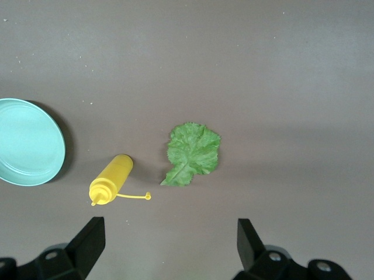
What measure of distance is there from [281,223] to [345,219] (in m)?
0.155

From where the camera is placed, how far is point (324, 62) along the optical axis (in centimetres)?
45.5

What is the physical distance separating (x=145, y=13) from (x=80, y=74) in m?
0.184

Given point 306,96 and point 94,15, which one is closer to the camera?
point 94,15

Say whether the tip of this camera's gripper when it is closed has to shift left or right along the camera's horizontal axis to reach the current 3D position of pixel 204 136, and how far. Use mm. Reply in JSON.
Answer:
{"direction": "right", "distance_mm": 46}

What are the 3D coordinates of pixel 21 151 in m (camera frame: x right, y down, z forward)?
(-0.384, 0.024, 0.515)

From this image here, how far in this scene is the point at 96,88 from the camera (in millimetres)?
478

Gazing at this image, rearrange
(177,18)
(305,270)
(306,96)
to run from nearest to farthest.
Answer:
1. (305,270)
2. (177,18)
3. (306,96)

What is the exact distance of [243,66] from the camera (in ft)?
1.511

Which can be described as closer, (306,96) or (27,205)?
(306,96)

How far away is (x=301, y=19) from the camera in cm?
43.6

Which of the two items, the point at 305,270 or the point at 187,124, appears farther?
the point at 187,124

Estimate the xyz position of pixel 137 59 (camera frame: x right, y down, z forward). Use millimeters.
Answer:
(-105, -168, 461)

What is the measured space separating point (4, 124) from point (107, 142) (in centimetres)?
23.0

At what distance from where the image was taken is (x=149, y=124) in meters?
0.496

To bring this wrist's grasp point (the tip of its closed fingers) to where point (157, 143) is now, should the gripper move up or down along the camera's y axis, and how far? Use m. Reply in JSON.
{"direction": "up", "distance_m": 0.054}

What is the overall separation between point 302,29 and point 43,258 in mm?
523

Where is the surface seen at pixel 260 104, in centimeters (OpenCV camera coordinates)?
(15.3, -7.8, 48.0)

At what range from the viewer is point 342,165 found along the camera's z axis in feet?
1.681

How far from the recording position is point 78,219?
56.5cm

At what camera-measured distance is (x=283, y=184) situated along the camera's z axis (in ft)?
1.729

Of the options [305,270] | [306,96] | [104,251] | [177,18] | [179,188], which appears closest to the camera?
[305,270]

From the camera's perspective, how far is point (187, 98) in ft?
1.573

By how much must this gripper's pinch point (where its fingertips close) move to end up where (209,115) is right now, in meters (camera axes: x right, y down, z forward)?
(0.057, -0.116, 0.324)

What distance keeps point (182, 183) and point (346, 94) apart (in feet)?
1.312

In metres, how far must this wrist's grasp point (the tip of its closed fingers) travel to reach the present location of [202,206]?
0.399

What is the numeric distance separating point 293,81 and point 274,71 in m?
0.048
